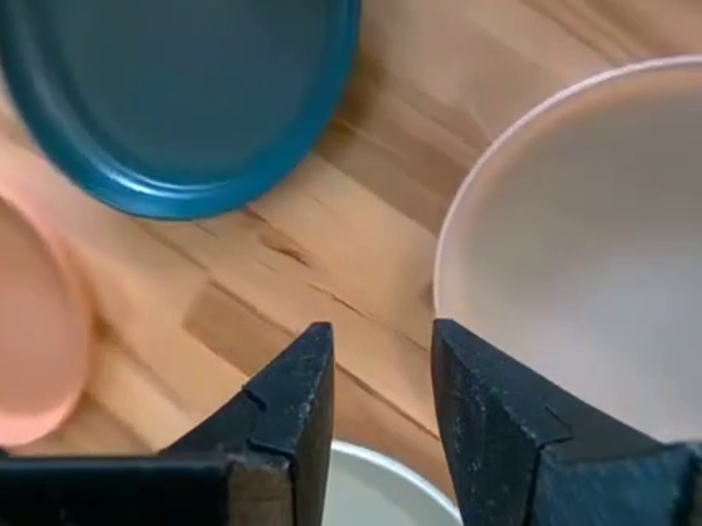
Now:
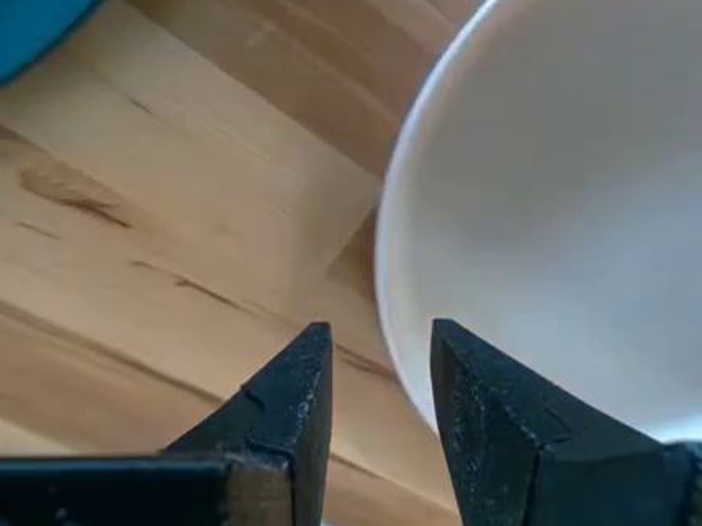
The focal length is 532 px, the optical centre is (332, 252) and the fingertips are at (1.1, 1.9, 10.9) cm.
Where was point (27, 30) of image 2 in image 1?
[272, 172]
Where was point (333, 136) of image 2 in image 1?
[422, 221]
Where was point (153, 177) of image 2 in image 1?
[323, 240]
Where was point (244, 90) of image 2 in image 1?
[374, 196]
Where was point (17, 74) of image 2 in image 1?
[266, 191]
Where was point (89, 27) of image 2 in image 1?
[300, 165]
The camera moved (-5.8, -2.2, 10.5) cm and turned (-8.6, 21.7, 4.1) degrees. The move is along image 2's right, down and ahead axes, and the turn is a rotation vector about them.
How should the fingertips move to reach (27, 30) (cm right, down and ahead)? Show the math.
In image 1: (272, 172)
Lens distortion: small
Without the rotation = (272, 172) rotated by (8.6, -21.7, -4.1) degrees = (30, 84)
Shift in y = 84 - 30 = 54 px
Pixels from centre = 84 - 252 = -168 px
Depth = (focal length * move down - pixels from centre * move ahead) / shift = (532 * (-2.2) - (-168) * 10.5) / 54 = (-1170.4 - (-1764)) / 54 = 593.6 / 54 = 11.0 cm
Right of the camera = (x - centre x) * depth / focal length = (27 - 332) * 11.0 / 532 = -6.3 cm
Down from the camera = (y - centre y) * depth / focal length = (30 - 252) * 11.0 / 532 = -4.6 cm
Offset = (right, down, depth) - fingertips = (-6.3, -4.6, 11.0) - (1.1, 1.9, 10.9) = (-7.4, -6.5, 0.1) cm
If I closed now, would that point be between the fingertips? no
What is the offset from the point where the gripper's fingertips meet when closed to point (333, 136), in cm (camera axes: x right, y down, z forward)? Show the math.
In image 1: (422, 221)
Lens distortion: small
Without the rotation = (422, 221) rotated by (8.6, -21.7, -4.1) degrees = (212, 139)
Shift in x = 212 - 333 = -121 px
Pixels from centre = 212 - 332 = -120 px
Depth = (focal length * move right - pixels from centre * move ahead) / shift = (532 * (-5.8) - (-120) * 10.5) / (-121) = (-3085.6 - (-1260)) / (-121) = -1825.6 / (-121) = 15.1 cm
Right of the camera = (x - centre x) * depth / focal length = (333 - 332) * 15.1 / 532 = 0.0 cm
Down from the camera = (y - centre y) * depth / focal length = (136 - 252) * 15.1 / 532 = -3.3 cm
Offset = (right, down, depth) - fingertips = (0.0, -3.3, 15.1) - (1.1, 1.9, 10.9) = (-1.1, -5.2, 4.2) cm
If I closed now, would that point be between the fingertips? no
